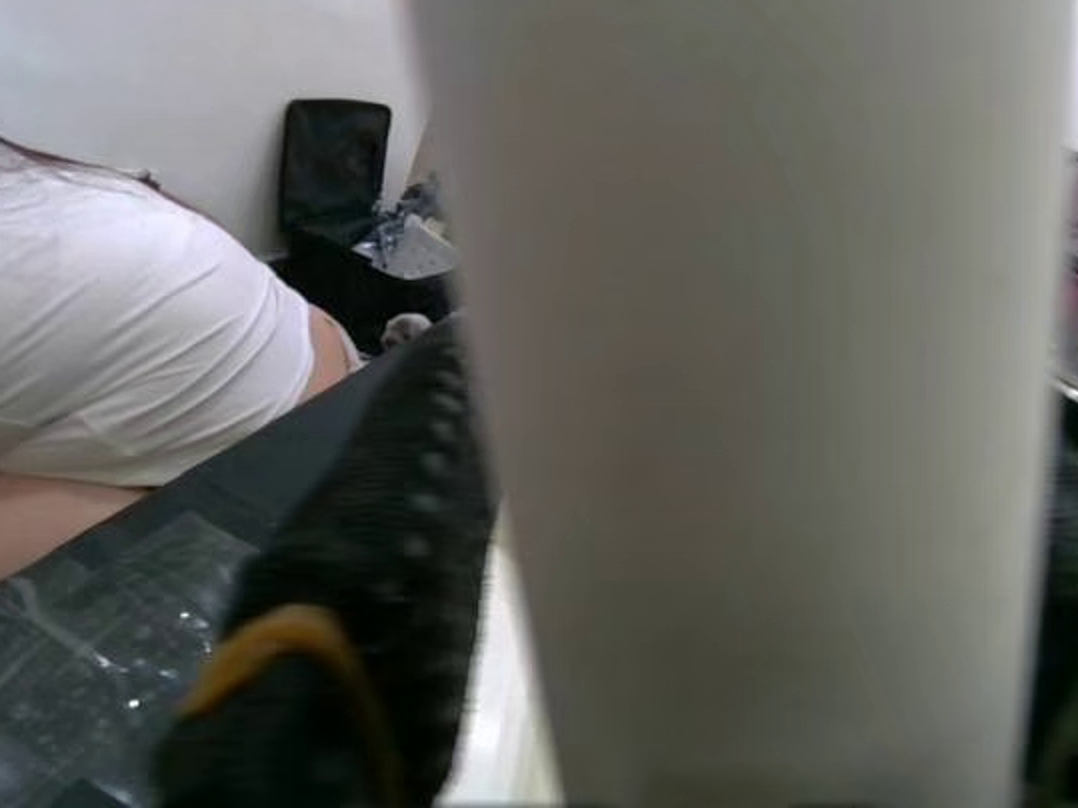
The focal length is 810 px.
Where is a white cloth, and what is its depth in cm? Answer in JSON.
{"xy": [127, 343], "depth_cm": 77.7}
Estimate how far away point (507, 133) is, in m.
0.058
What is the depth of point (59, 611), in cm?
27.0
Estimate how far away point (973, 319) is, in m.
0.057
